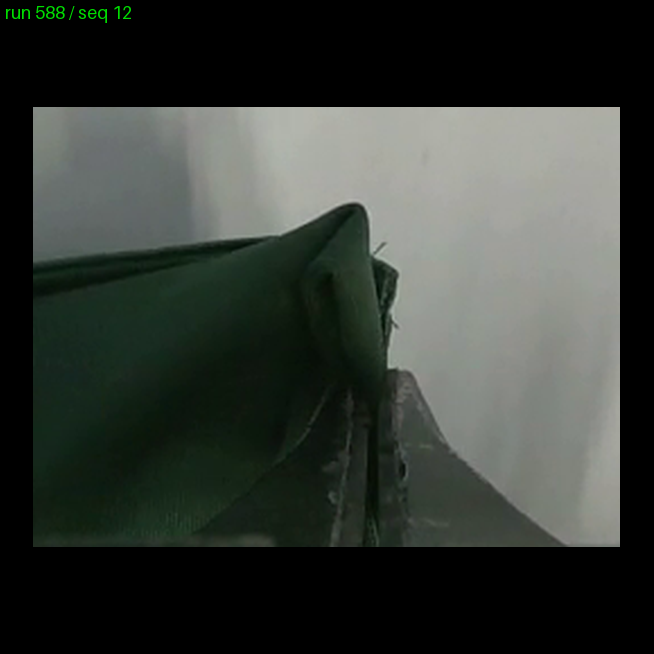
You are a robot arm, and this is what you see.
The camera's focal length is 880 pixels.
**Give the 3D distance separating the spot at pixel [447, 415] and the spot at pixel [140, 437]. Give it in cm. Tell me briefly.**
~9.5 centimetres

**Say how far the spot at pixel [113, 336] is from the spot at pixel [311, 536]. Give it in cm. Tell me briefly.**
Straight line: 7.9 centimetres.

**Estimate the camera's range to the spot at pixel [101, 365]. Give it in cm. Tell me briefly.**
Maybe 15.1 centimetres.

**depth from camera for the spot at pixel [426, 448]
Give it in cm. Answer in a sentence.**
It's about 10.9 centimetres away.

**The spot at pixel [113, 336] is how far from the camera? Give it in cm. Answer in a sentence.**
I'd say 15.1 centimetres.

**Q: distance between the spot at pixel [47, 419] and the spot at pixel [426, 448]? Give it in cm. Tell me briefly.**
Around 7.1 centimetres, point to point.

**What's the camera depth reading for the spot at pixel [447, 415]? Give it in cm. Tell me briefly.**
Looks like 22.7 centimetres.

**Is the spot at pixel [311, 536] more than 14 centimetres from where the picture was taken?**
No.

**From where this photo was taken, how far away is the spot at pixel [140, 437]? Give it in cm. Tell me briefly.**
Roughly 15.6 centimetres from the viewpoint.

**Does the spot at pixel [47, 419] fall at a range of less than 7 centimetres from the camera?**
No.

